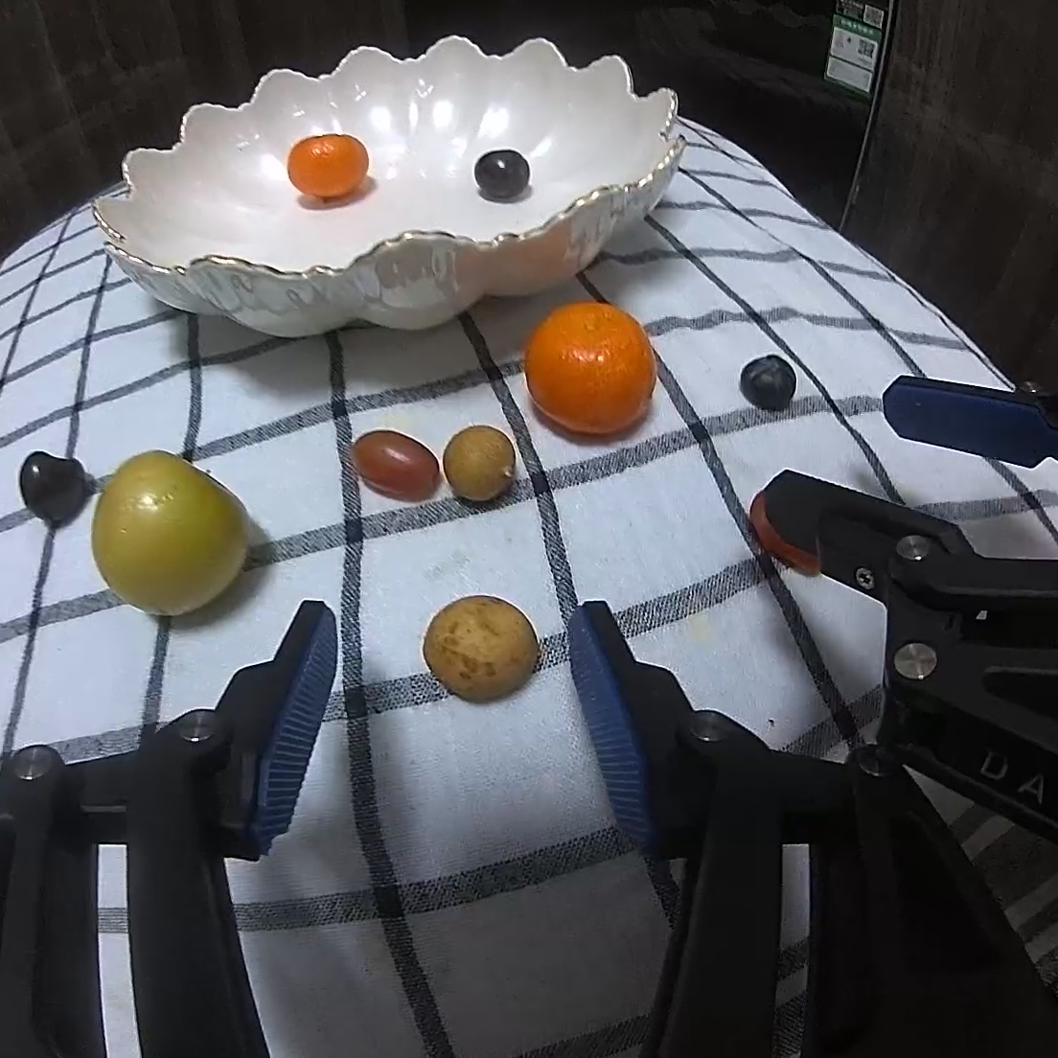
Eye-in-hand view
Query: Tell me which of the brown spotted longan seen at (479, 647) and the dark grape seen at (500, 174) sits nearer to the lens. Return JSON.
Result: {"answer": "brown spotted longan"}
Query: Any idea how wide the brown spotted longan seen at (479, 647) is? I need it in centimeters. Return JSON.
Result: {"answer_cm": 2.7}
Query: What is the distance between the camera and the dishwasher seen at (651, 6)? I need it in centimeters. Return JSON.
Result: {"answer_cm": 41.8}
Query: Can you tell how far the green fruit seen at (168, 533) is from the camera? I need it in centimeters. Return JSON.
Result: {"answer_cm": 14.2}
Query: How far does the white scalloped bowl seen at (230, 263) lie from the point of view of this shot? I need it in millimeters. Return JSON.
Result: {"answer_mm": 164}
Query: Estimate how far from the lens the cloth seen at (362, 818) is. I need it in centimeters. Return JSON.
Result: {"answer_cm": 12.7}
